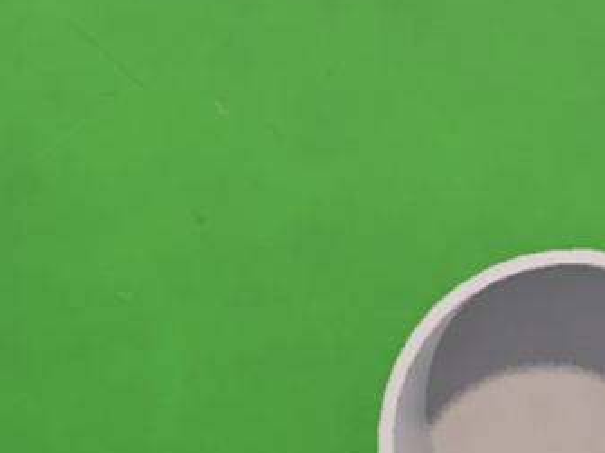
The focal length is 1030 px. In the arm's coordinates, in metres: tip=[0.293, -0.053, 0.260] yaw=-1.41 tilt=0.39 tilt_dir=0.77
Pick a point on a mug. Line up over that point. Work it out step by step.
Mug: pixel (567, 423)
Spot straight below the gripper: (425, 334)
Gap right in the picture ≈ 0.042 m
Gap up in the picture ≈ -0.023 m
Picture right, in the arm's axes = (cos(yaw), sin(yaw)) = (cos(-1.41), sin(-1.41)) = (0.160, -0.987)
Picture up, in the arm's axes = (-sin(yaw), cos(yaw)) = (0.987, 0.160)
Move = gap right × picture right + gap up × picture up = 0.042 × (0.160, -0.987) + (-0.023) × (0.987, 0.160) = (-0.016, -0.045) m
New position = tip + move = (0.293, -0.053) + (-0.016, -0.045) = (0.277, -0.098) m
Length of the move = √((-0.016)² + (-0.045)²) = 0.048 m
Lined up already (within 0.02 m)? 0.048 ≥ 0.02, so no
